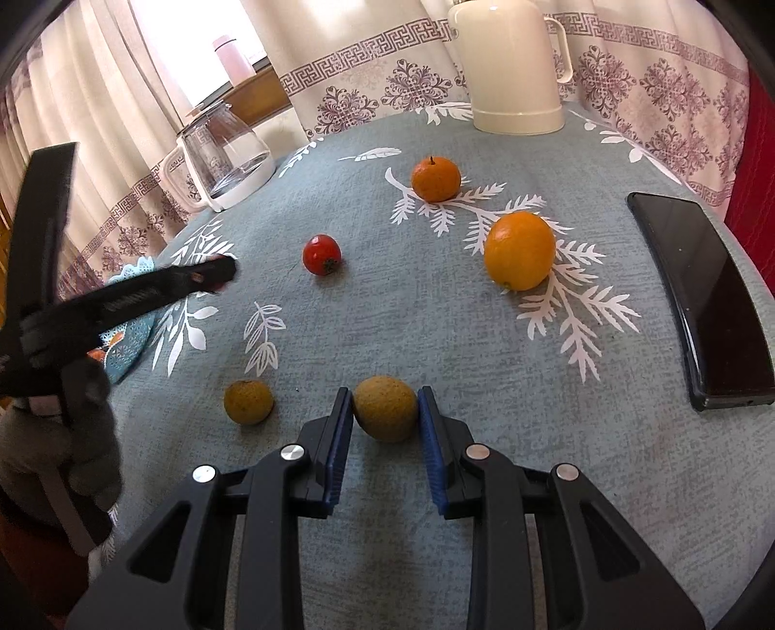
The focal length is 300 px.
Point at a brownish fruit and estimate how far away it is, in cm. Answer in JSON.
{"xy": [385, 408], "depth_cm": 10.8}
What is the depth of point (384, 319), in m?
0.165
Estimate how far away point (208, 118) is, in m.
0.351
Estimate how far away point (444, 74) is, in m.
0.402
